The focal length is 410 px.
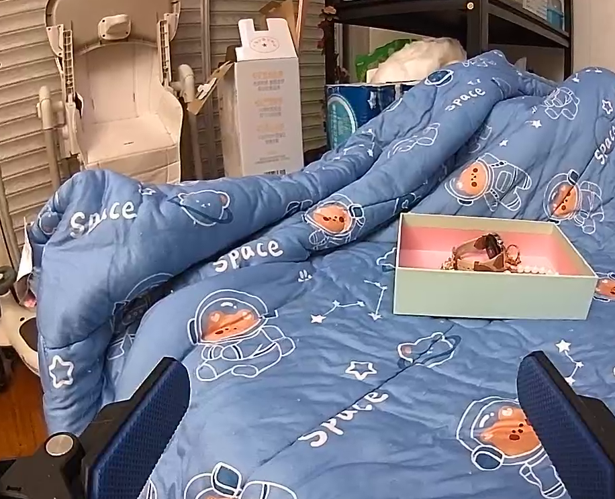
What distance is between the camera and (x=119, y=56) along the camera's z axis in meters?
1.193

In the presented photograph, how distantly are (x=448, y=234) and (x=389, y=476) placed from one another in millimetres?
340

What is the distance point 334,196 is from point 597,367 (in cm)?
35.4

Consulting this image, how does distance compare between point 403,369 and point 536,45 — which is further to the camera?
point 536,45

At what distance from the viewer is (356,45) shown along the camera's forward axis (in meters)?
1.972

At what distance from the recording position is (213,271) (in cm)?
40.7

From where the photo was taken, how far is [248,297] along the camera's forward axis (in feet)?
1.226

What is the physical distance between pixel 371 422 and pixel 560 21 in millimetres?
1535

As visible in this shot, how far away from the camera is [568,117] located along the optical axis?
0.475m

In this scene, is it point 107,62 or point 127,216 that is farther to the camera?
point 107,62

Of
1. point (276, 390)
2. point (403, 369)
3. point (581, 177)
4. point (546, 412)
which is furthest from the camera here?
point (581, 177)

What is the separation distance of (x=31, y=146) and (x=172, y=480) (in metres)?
1.339

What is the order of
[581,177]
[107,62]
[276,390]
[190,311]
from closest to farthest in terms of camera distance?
1. [276,390]
2. [190,311]
3. [581,177]
4. [107,62]

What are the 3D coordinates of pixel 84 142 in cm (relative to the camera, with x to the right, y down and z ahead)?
(-70.2, -32.3, 111.7)

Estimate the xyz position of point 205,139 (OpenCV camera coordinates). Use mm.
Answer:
(-375, -396, 1429)

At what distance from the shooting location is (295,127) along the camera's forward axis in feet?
2.367

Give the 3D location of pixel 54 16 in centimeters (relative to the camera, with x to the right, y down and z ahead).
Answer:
(-84.0, -72.6, 97.9)

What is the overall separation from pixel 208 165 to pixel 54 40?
737 mm

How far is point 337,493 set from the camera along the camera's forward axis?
19.7 cm

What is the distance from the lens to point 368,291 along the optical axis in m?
0.409

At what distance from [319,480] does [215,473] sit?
6.7 centimetres

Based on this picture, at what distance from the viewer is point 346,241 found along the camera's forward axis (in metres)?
0.494
